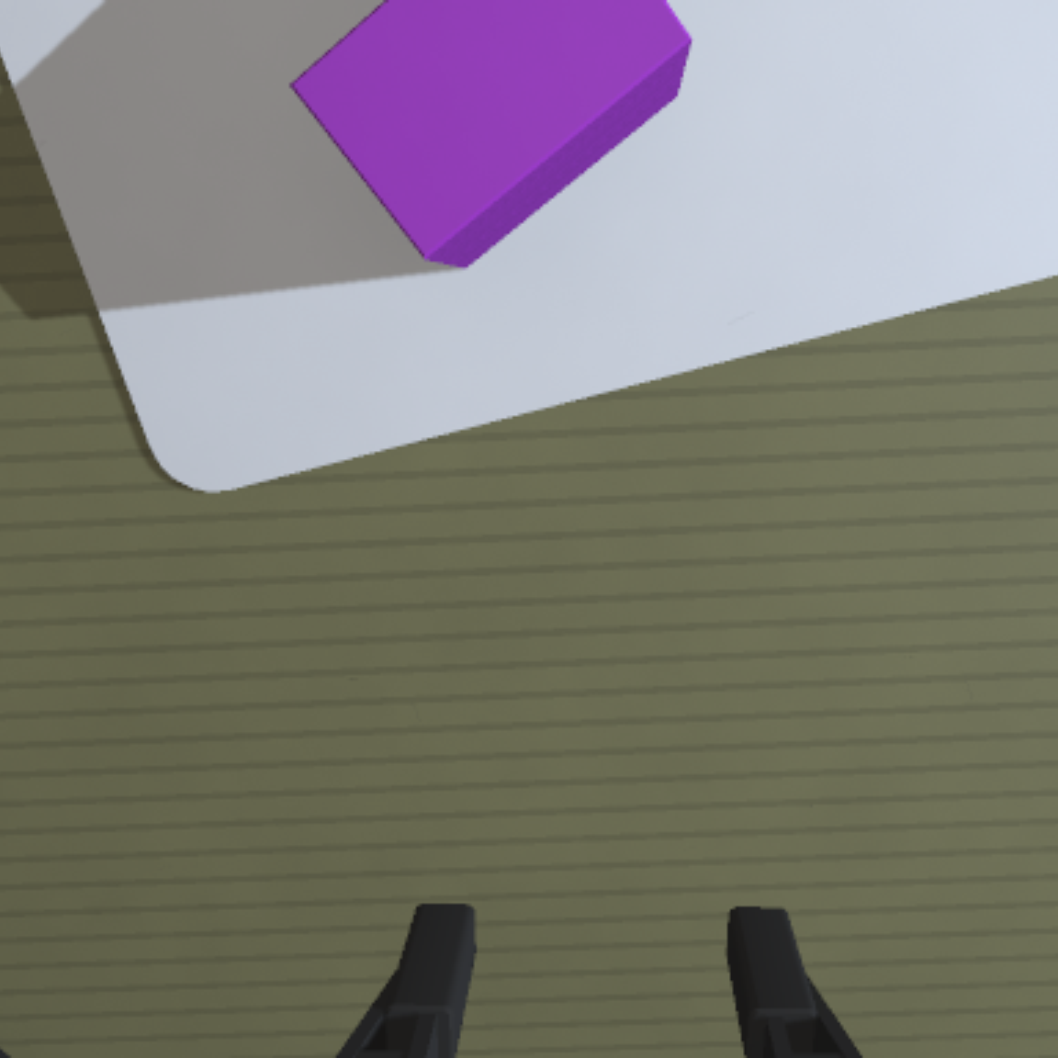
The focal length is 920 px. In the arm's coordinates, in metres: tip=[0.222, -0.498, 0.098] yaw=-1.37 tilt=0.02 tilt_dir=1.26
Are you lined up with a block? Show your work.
Block: pixel (489, 106)
Spot straight below the gripper: (612, 615)
Error right in the picture ~ -0.026 m
Error up in the picture ~ 0.131 m
Picture right, in the arm's axes = (cos(yaw), sin(yaw)) = (cos(-1.37), sin(-1.37)) = (0.199, -0.980)
Picture up, in the arm's axes = (-sin(yaw), cos(yaw)) = (0.980, 0.199)
Move = error right * picture right + error up * picture up = -0.026 * (0.199, -0.980) + 0.131 * (0.980, 0.199) = (0.123, 0.052) m
New position = tip + move = (0.222, -0.498) + (0.123, 0.052) = (0.345, -0.446) m
Length of the move = sqrt(0.123**2 + 0.052**2) = 0.134 m
Lined up (within 0.02 m)? 0.134 >= 0.02, so no
